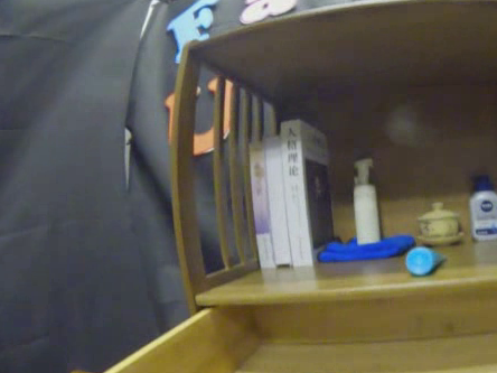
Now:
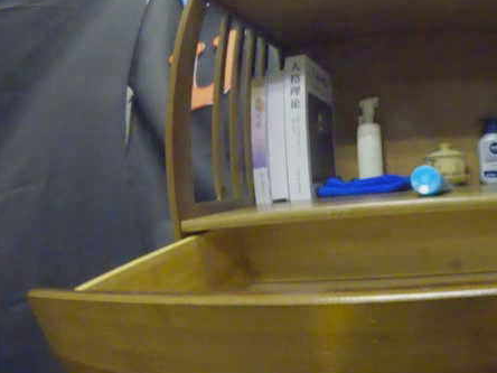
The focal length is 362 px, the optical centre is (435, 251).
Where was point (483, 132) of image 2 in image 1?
[474, 190]
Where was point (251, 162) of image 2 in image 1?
[254, 228]
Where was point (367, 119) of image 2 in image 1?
[363, 180]
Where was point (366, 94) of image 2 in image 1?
[361, 154]
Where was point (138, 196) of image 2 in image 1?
[141, 241]
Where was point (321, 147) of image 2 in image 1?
[320, 208]
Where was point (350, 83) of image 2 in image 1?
[345, 141]
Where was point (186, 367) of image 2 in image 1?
out of view
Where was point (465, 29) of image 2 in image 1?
[453, 83]
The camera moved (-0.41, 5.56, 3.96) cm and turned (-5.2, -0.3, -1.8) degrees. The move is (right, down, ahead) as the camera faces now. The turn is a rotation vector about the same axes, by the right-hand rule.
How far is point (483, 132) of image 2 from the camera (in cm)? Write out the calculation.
Match in image 1: (474, 190)
Lens distortion: too large to triangulate
Depth by eye ≈ 63.9 cm
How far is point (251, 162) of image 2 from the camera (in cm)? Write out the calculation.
Match in image 1: (254, 228)
Lens distortion: too large to triangulate
Depth by eye ≈ 50.1 cm
